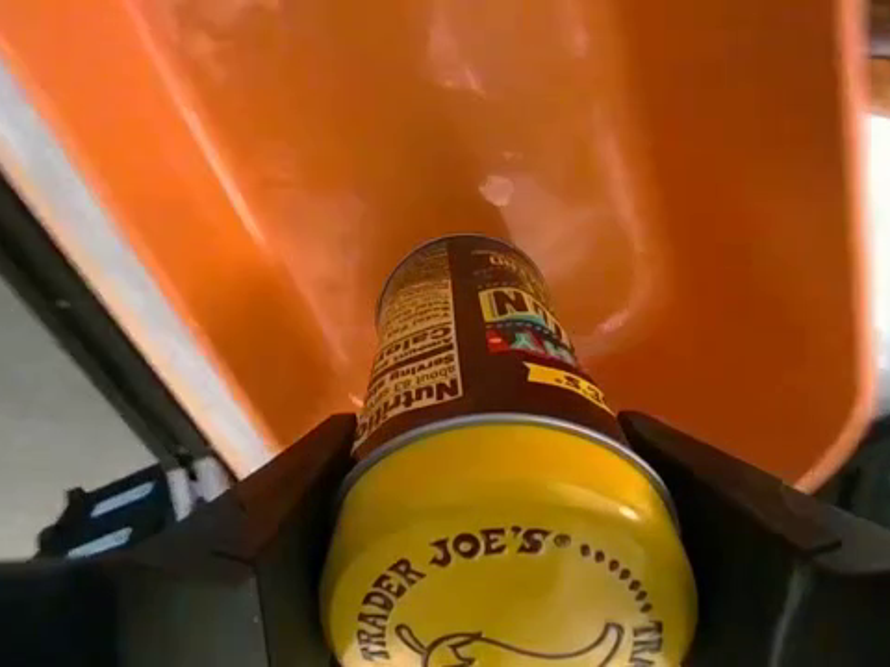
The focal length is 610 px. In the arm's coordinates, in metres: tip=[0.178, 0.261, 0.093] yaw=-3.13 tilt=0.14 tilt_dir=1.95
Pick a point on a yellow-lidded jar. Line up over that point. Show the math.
Yellow-lidded jar: pixel (481, 401)
Spot straight below the gripper: (493, 438)
Offset right in the image ~ -0.006 m
Offset up in the image ~ 0.023 m
Image right, in the arm's axes = (cos(yaw), sin(yaw)) = (cos(-3.13), sin(-3.13)) = (-1.000, -0.012)
Image up, in the arm's axes = (-sin(yaw), cos(yaw)) = (0.012, -1.000)
Move = offset right * image right + offset up * image up = -0.006 * (-1.000, -0.012) + 0.023 * (0.012, -1.000) = (0.006, -0.023) m
New position = tip + move = (0.178, 0.261) + (0.006, -0.023) = (0.184, 0.238) m
Length of the move = sqrt(0.006**2 + (-0.023)**2) = 0.024 m
Lined up to begin with (within 0.02 m)? 0.024 >= 0.02, so no
